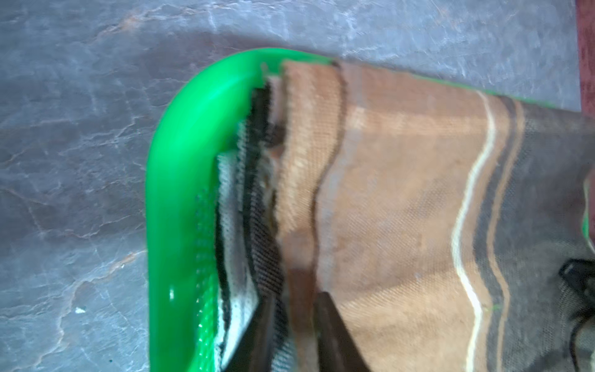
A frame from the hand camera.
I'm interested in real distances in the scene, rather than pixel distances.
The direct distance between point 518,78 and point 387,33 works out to 0.265 metres.
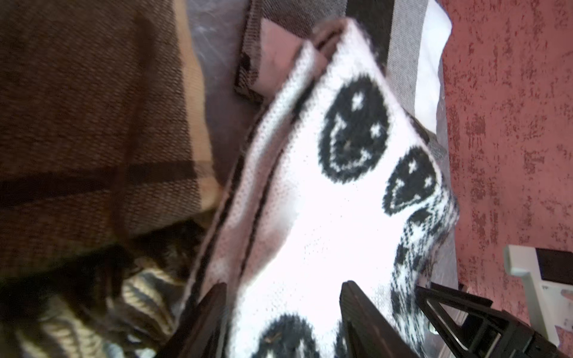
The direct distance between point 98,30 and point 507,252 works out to 0.406 metres.
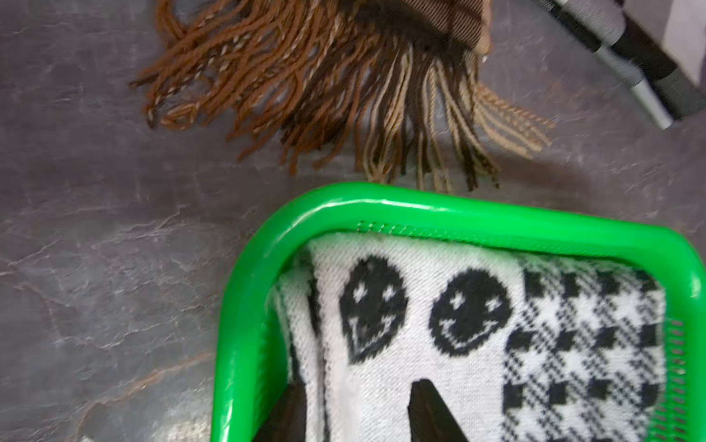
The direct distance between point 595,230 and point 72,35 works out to 0.370 metres.
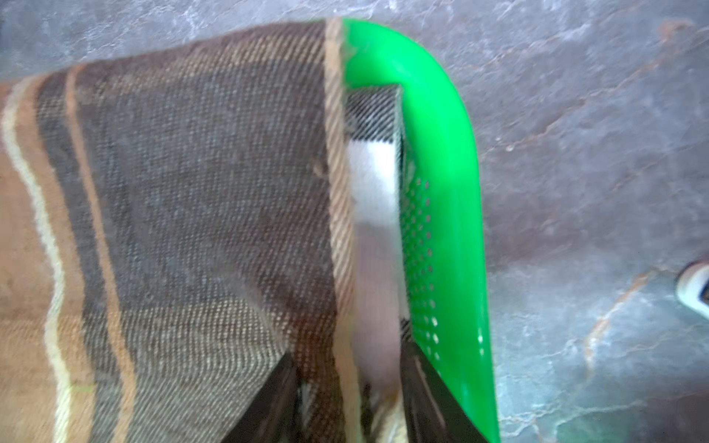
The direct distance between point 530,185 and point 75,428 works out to 0.297 metres.
